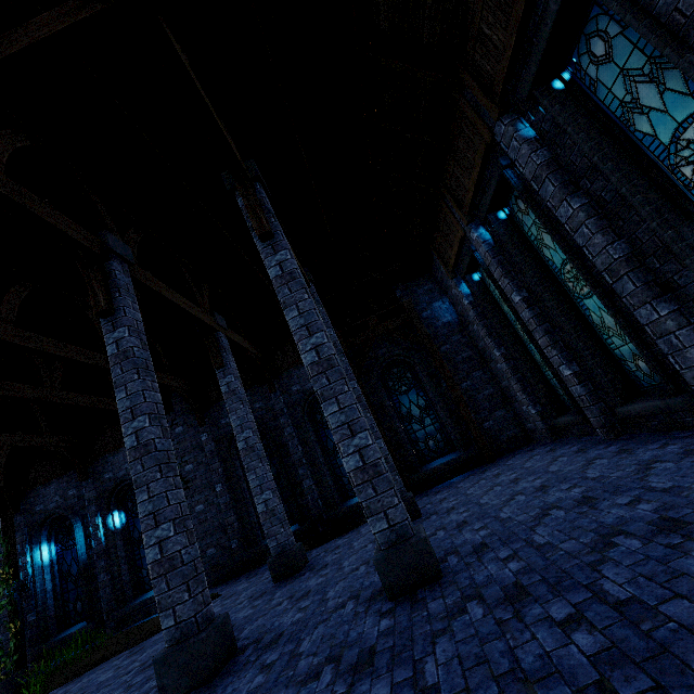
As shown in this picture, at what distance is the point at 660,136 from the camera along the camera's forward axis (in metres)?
4.19

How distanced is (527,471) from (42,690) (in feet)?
39.4

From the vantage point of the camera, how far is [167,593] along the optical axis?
4.61 m

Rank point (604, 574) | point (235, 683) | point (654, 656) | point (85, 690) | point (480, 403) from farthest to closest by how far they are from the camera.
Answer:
point (480, 403), point (85, 690), point (235, 683), point (604, 574), point (654, 656)

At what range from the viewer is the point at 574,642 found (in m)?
2.26

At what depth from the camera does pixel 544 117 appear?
539cm

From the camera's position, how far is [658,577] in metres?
2.50

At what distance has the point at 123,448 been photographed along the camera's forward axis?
13.6 metres

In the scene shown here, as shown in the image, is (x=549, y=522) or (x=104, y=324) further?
(x=104, y=324)

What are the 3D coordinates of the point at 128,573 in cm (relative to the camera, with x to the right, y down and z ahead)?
(-778, 805, 1235)

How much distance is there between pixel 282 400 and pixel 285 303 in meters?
8.10

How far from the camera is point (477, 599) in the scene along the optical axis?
332cm

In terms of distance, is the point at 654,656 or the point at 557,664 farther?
the point at 557,664

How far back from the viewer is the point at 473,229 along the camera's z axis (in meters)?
8.71

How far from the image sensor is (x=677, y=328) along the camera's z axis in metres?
4.57

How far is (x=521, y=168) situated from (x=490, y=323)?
18.7ft

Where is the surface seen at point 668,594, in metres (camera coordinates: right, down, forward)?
(2.12, 1.64, 2.29)

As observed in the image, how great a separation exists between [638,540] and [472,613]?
1.60 m

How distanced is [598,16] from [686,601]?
240 inches

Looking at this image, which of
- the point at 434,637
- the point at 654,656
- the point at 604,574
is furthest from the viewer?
the point at 434,637

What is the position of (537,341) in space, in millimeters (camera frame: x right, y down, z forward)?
(4447, -139, 8109)

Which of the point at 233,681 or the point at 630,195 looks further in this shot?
the point at 630,195

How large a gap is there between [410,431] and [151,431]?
9.07 m
